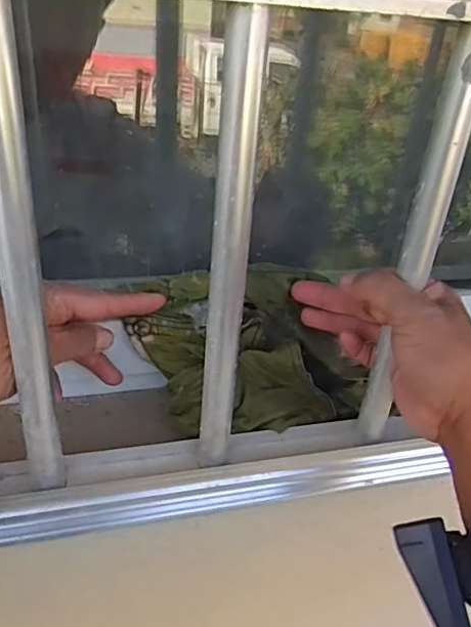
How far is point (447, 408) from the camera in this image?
344 mm

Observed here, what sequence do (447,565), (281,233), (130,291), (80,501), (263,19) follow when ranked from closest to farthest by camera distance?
1. (263,19)
2. (447,565)
3. (80,501)
4. (130,291)
5. (281,233)

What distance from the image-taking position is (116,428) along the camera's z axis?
48.9 cm

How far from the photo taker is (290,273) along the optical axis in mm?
464

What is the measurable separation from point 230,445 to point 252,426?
0.022 meters

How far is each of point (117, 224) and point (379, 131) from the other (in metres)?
0.249

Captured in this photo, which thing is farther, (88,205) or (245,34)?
(88,205)

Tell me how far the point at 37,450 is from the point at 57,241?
6.03 inches

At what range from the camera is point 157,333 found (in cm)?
46.0

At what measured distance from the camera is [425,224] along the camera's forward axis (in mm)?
366

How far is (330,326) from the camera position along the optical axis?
46.4 cm

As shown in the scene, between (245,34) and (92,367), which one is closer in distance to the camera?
(245,34)

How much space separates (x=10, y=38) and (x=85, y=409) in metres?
0.312

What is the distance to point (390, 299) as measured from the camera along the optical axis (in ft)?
1.218

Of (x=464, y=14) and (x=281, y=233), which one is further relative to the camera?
(x=281, y=233)

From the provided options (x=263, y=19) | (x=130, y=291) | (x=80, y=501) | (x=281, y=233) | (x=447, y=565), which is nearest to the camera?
(x=263, y=19)

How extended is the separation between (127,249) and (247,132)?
18.2 cm

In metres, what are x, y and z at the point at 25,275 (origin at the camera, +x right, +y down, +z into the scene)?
(-0.113, -0.020, 0.314)

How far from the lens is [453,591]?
0.321m

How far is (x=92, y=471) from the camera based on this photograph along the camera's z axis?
418mm

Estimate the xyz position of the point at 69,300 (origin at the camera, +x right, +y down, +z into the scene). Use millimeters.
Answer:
(-113, -8, 395)

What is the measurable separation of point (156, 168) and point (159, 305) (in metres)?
0.102

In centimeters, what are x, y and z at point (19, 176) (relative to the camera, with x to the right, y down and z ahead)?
(-10.7, -6.7, 29.1)
